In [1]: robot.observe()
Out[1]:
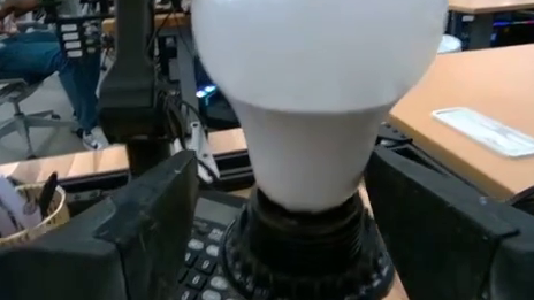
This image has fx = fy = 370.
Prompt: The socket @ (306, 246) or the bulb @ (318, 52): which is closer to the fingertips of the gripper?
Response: the socket

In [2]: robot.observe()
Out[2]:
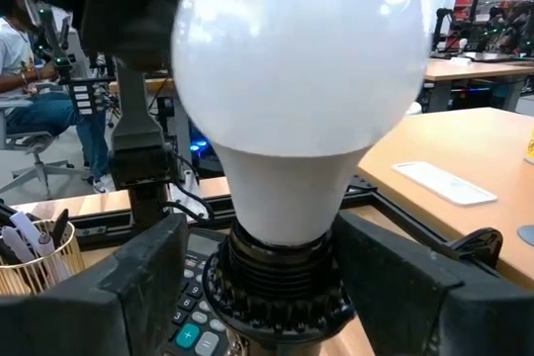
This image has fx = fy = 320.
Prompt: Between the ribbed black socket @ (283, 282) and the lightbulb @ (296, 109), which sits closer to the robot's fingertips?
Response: the ribbed black socket

